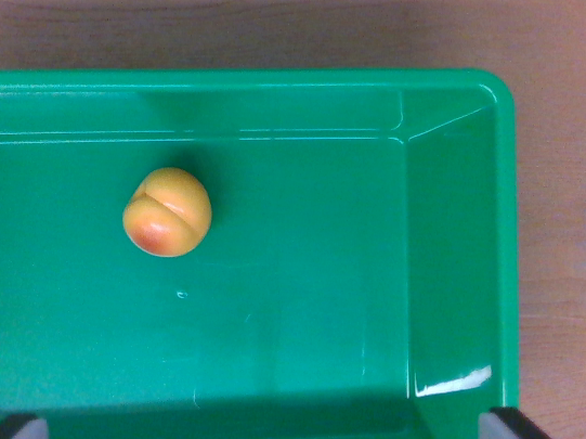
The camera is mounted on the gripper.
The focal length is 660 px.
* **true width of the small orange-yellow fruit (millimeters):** 56
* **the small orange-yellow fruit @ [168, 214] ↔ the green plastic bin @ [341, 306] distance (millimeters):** 155
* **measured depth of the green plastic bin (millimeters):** 504
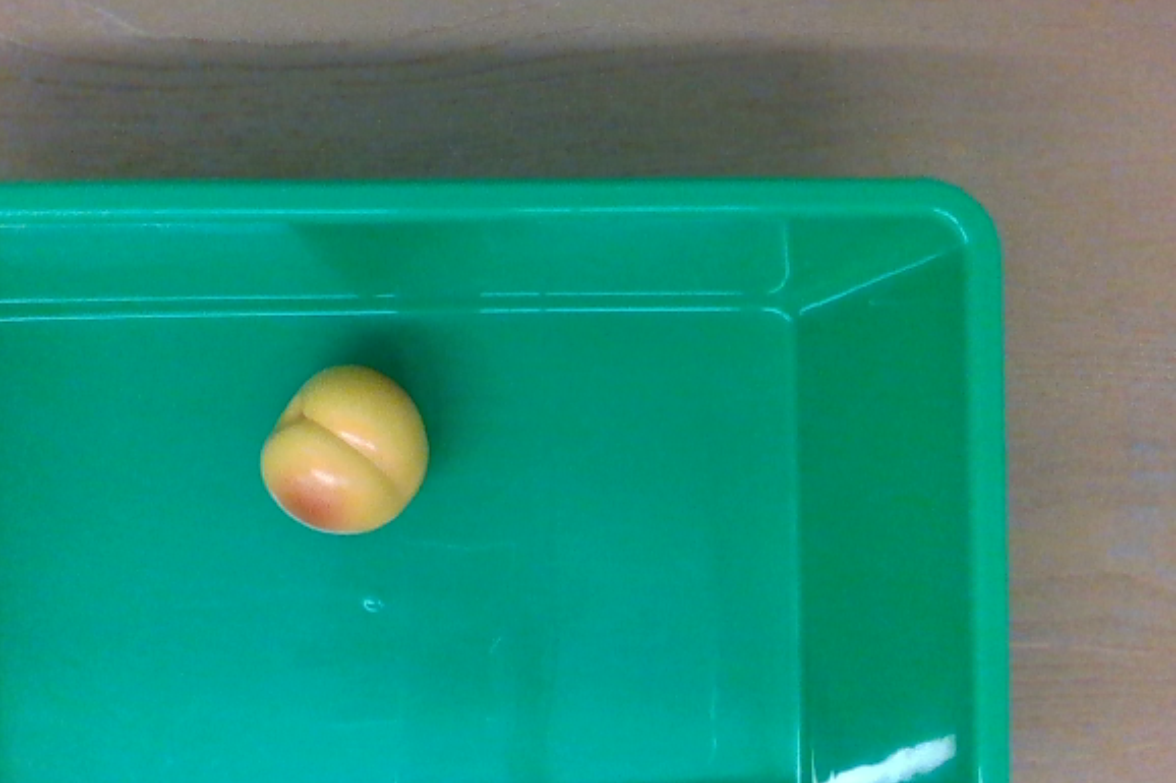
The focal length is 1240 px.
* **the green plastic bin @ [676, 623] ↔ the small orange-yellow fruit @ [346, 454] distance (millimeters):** 155
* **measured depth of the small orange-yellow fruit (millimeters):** 443
